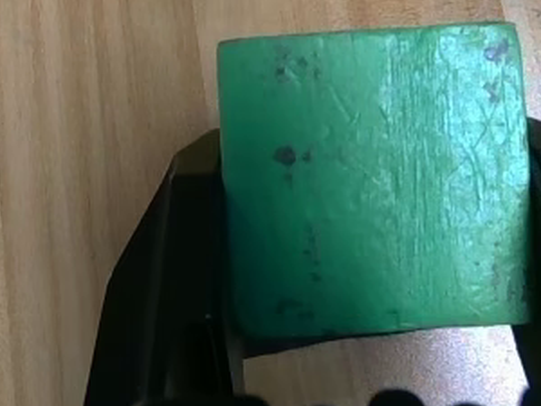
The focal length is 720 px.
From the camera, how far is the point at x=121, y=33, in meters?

roughly 0.19 m

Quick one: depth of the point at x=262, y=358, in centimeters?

roughly 18 cm

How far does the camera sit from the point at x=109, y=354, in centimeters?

roughly 8 cm

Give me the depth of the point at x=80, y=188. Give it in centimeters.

roughly 18 cm

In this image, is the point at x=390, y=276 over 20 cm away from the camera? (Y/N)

N

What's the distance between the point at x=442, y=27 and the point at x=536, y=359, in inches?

roughly 2 in

